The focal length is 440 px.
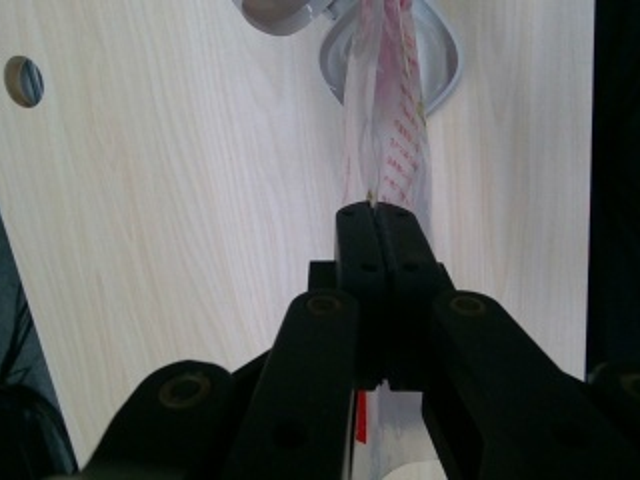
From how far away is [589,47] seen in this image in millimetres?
297

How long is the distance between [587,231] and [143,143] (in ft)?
1.312

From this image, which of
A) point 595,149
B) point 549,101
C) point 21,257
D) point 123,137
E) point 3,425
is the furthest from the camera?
point 3,425

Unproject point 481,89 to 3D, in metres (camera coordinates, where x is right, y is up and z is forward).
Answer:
(0.123, 0.116, 0.325)

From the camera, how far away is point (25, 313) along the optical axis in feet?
4.667

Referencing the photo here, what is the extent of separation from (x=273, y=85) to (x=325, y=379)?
0.351m

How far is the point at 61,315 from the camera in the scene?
0.518m

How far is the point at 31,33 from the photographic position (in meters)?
0.431

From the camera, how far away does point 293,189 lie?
0.392 meters

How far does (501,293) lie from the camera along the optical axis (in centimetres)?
36.0

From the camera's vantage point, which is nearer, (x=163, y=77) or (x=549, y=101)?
(x=549, y=101)

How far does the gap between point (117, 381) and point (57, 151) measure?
0.871 ft

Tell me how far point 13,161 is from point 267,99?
0.990 feet

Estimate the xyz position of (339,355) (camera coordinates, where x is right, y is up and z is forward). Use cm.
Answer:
(0.3, -1.7, 6.3)

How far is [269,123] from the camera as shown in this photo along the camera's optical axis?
15.07 inches

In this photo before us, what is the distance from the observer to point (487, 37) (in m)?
0.315

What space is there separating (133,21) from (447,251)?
1.130 ft

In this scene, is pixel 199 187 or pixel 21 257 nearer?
pixel 199 187

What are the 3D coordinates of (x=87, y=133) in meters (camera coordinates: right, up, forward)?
(-0.230, 0.106, 0.441)

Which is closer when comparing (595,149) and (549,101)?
(549,101)

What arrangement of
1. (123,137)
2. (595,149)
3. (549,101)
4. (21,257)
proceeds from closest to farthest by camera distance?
1. (549,101)
2. (595,149)
3. (123,137)
4. (21,257)

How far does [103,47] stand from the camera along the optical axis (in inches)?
16.19

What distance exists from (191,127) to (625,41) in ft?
1.261
